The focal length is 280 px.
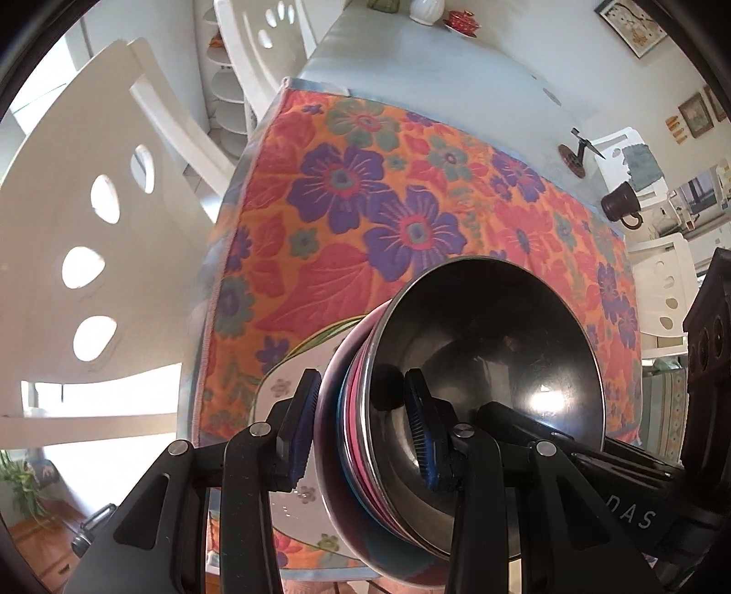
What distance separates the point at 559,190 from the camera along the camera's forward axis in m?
0.387

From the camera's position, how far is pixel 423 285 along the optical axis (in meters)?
0.113

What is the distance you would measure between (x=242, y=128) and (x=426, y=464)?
119.1cm

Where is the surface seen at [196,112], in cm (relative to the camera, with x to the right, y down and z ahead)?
(-72.9, -84.1, 85.1)

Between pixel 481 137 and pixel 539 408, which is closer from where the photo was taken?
pixel 539 408

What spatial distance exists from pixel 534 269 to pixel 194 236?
44.0cm

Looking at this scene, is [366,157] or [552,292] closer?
[552,292]

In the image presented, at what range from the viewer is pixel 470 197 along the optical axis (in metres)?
0.308

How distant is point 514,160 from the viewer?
1.203 ft

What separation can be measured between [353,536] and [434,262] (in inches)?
9.48

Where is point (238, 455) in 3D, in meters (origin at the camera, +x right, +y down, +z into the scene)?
(-0.034, 0.041, 0.063)

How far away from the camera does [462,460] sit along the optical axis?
6.8 cm

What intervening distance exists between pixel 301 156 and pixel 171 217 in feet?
0.549

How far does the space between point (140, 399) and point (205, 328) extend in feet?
0.412

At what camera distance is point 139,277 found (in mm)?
220

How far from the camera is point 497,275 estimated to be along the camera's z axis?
120mm

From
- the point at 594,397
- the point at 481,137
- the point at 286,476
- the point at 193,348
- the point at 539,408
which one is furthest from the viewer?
the point at 481,137

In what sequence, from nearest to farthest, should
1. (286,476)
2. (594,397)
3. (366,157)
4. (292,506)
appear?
(286,476) < (594,397) < (292,506) < (366,157)

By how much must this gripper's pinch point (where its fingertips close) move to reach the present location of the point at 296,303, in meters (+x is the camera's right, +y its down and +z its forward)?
(-0.055, -0.036, 0.098)

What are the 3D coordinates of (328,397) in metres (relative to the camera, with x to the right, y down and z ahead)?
(-0.013, 0.035, 0.102)

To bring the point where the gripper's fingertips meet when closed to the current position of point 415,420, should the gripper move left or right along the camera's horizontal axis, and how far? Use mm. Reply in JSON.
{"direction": "right", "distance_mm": 19}

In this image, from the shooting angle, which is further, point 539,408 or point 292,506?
point 292,506

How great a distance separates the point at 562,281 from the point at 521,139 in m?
0.296

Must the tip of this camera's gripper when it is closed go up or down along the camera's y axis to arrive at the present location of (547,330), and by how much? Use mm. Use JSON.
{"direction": "up", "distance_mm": 22}

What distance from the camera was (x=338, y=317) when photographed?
0.771ft

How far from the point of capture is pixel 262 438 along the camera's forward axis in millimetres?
71

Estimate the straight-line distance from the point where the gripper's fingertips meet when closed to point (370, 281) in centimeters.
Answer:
13.2
